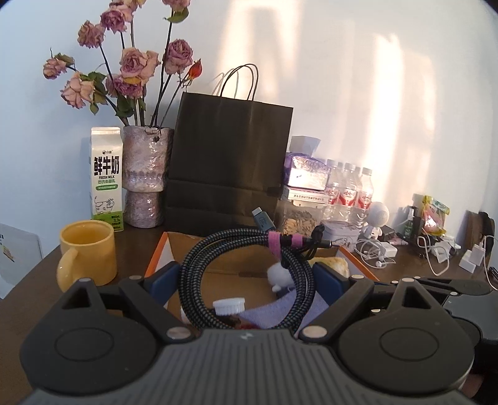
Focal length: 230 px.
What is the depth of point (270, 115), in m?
0.479
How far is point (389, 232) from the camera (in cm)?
67.8
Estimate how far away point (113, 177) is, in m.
0.436
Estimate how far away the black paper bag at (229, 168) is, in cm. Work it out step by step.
Actual size ≈ 25.6 cm
Opposite edges: (169, 160), (283, 176)
Apparent size = sqrt((283 - 169)^2 + (176 - 160)^2) = 115 px
Depth = focal length * actual size / apparent size = 230 * 25.6 / 115 = 51.2 cm
